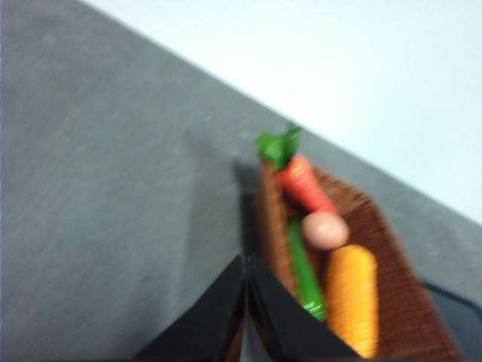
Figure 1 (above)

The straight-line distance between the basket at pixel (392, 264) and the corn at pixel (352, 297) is 121 mm.
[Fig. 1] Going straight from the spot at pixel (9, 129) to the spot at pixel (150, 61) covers 340 mm.
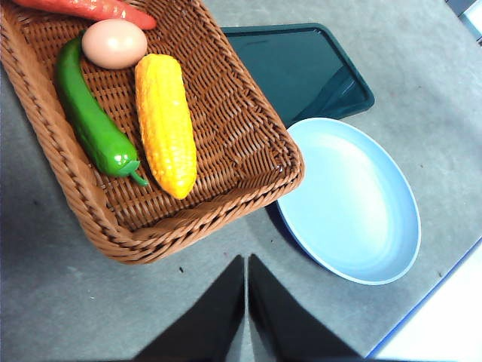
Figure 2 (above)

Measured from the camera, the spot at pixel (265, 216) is 351 mm away.
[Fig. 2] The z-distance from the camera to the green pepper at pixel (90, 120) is 272 mm.
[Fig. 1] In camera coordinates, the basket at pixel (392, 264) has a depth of 409 mm.
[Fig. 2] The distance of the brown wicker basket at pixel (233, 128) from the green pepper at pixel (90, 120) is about 133 mm.
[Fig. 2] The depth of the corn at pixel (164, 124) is 286 mm.
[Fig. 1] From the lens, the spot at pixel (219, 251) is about 340 mm away.
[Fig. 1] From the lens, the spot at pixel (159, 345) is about 71 mm away.
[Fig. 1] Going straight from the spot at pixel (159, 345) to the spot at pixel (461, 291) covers 647 mm.
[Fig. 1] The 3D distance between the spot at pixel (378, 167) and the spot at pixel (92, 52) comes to 692 mm.
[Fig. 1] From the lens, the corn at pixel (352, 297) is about 315 mm away.
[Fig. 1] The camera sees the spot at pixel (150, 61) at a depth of 608 mm.
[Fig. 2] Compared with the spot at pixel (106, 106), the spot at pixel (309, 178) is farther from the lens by 82 mm.
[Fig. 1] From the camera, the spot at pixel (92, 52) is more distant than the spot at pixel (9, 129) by 201 mm.
